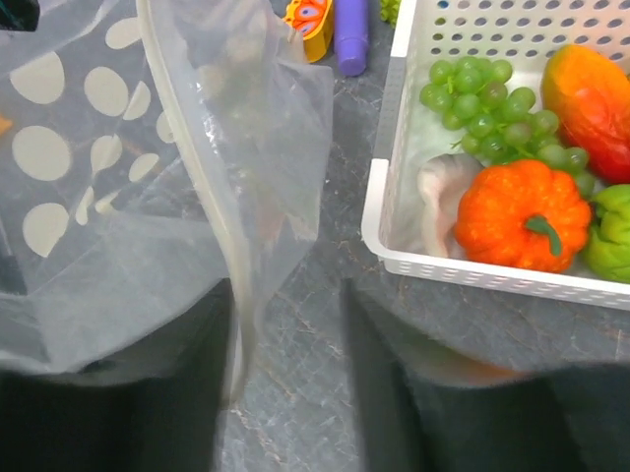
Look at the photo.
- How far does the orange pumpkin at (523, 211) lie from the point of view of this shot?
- About 0.271 m
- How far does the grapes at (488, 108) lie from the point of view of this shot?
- About 0.322 m
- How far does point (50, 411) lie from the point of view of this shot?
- About 0.042 m
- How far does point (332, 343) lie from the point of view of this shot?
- About 0.328 m
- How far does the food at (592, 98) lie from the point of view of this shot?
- About 0.300 m
